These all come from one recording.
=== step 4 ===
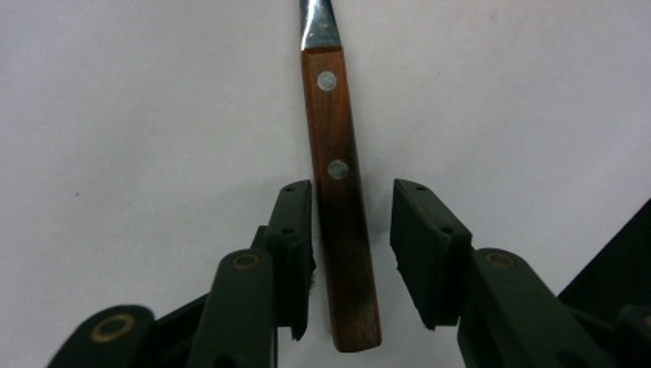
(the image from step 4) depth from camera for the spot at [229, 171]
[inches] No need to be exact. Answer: 4 inches
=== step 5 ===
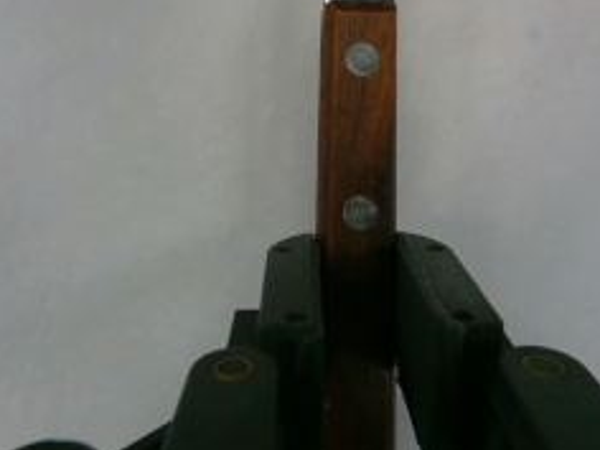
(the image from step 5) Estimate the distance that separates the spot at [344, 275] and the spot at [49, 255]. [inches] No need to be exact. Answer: 3 inches
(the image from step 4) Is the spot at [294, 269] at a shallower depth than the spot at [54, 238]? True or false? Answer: true
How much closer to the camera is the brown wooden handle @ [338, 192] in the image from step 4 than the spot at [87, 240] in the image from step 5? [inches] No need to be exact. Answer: 1 inch
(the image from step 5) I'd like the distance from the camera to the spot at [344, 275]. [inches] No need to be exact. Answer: 4 inches
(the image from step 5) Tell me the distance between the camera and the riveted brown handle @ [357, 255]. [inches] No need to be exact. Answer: 3 inches
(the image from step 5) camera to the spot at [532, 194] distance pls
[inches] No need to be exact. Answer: 5 inches
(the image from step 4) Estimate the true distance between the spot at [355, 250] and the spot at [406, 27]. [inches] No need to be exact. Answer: 3 inches
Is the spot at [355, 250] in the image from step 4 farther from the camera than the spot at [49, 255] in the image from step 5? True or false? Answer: false
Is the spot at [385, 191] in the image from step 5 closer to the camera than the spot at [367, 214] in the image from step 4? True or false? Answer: true
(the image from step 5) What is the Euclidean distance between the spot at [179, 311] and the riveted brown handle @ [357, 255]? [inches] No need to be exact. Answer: 2 inches
